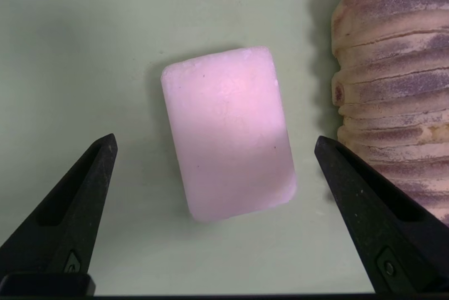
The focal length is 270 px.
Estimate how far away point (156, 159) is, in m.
0.164
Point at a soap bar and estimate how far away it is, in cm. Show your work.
Location: (220, 86)
Edge pixels: (213, 53), (247, 212)
Apparent size = sqrt((247 - 213)^2 + (212 - 53)^2) = 163 px
Real size ≈ 8.4 cm
Depth = focal length * real size / apparent size = 270 * 8.4 / 163 = 13.9 cm
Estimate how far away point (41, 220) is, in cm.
7.6
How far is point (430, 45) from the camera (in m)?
0.124
